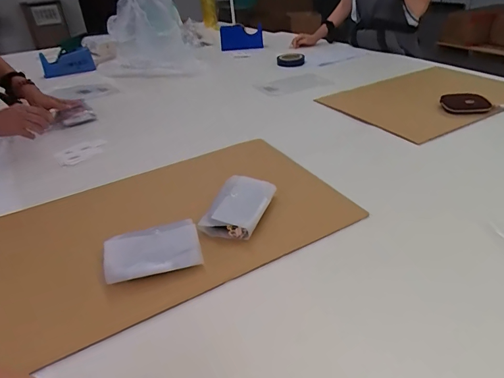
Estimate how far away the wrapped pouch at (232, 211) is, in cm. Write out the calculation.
Edges: (254, 178), (219, 237)
True span ≈ 12.1 cm
Apparent span = √((254 - 219)² + (237 - 178)²) = 69 px
Focal length ≈ 370 px
Distance = focal length · true span / apparent span = 370 · 12.1 / 69 = 64.9 cm
